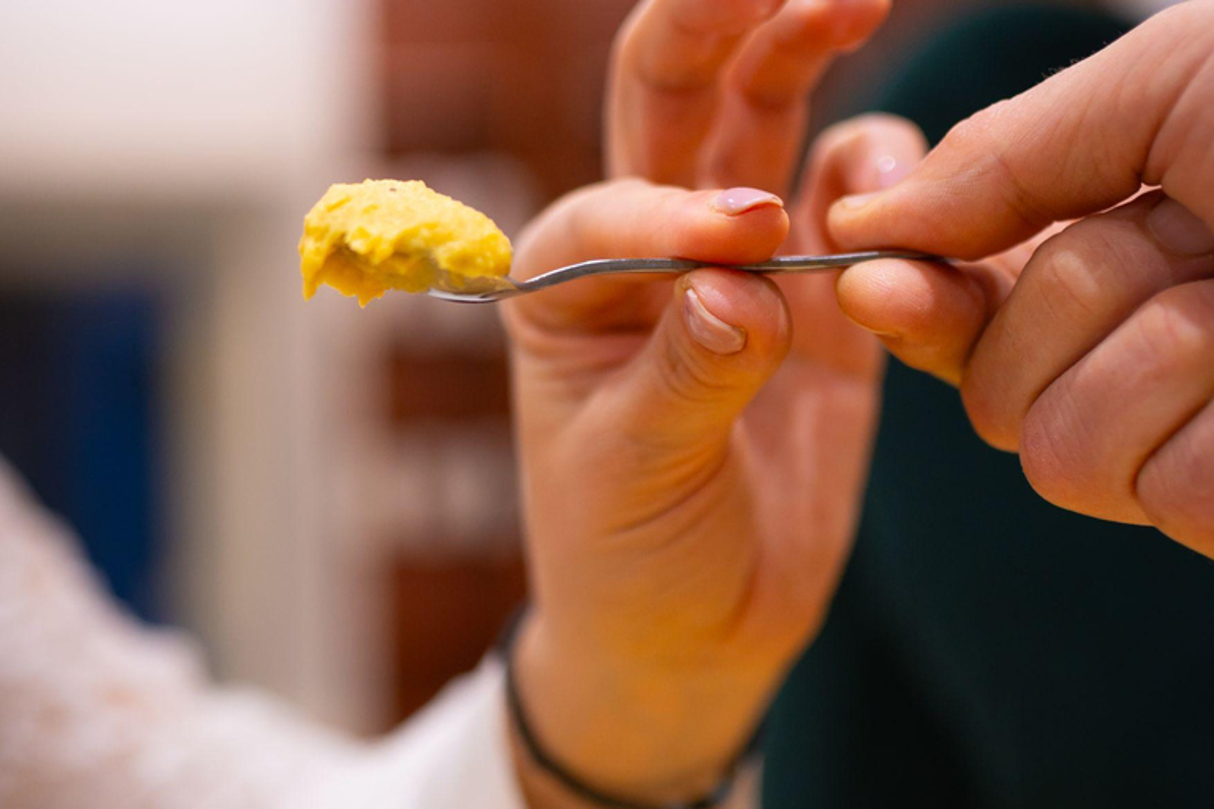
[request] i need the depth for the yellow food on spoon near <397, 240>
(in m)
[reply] I'd estimate 0.222 m.
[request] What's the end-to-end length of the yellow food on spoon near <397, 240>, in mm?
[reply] Roughly 41 mm at its longest.
